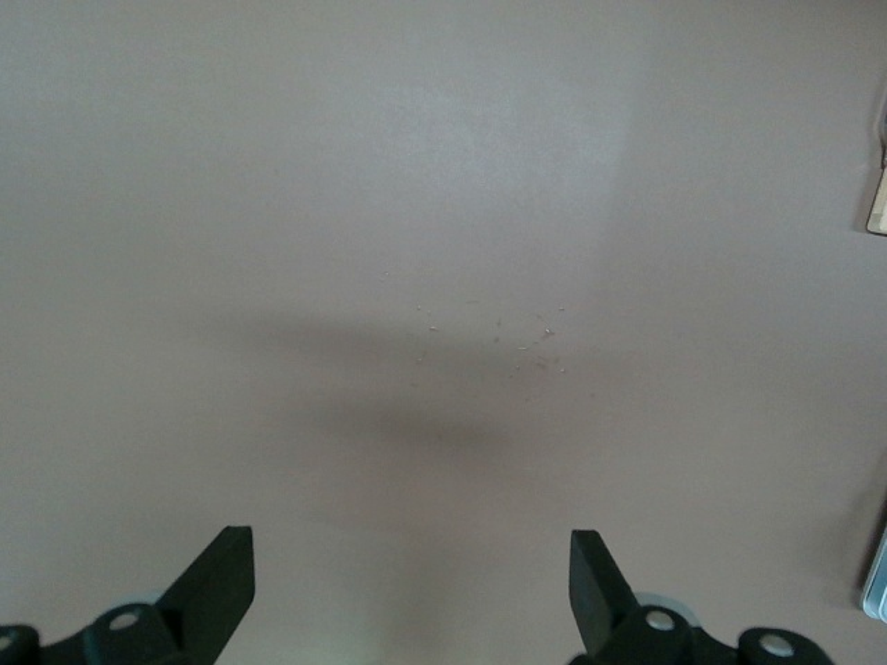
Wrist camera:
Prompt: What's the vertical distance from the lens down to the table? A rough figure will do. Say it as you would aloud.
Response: Fifty-two centimetres.

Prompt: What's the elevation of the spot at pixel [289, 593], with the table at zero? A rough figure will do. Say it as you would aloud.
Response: Zero centimetres.

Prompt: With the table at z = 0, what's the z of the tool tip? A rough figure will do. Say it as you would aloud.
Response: Thirty-eight centimetres.

